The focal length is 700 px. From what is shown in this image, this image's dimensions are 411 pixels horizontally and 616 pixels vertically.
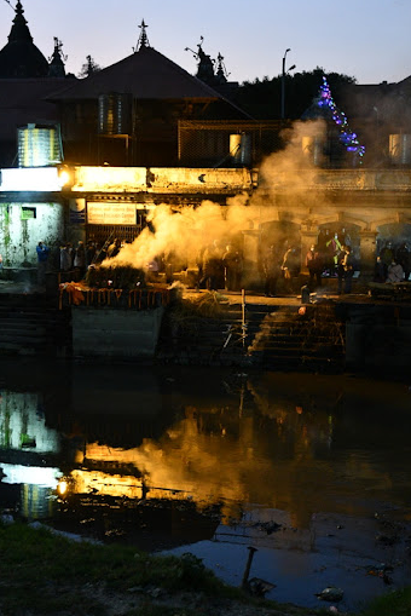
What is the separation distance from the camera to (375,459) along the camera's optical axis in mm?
13022

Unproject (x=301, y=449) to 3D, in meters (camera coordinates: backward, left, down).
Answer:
(-13.58, -1.83, 2.70)

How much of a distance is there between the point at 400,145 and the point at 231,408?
13.2 m

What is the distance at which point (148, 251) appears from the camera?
24.3 metres

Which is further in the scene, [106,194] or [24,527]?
[106,194]

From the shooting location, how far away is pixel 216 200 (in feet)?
81.0

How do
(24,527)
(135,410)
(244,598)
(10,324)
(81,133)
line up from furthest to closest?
(81,133)
(10,324)
(135,410)
(24,527)
(244,598)

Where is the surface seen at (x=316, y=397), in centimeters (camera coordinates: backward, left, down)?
(-1686, -262, 212)

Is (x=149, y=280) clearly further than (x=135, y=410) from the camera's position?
Yes

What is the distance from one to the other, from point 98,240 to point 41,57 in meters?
29.2

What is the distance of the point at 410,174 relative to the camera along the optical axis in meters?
23.4

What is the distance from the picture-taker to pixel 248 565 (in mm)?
7827

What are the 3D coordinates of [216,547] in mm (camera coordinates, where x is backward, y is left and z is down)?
(-9369, -149, 3148)

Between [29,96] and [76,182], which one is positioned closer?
[76,182]

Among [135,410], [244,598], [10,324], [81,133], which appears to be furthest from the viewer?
[81,133]

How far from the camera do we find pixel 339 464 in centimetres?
1283

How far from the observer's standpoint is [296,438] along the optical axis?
1417cm

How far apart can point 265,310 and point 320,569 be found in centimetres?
1211

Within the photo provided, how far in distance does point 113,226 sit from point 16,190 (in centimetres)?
395

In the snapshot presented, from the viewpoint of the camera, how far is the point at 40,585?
24.3 ft

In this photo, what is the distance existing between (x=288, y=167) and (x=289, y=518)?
16065 mm

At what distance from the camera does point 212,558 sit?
355 inches

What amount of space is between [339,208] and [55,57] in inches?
1392
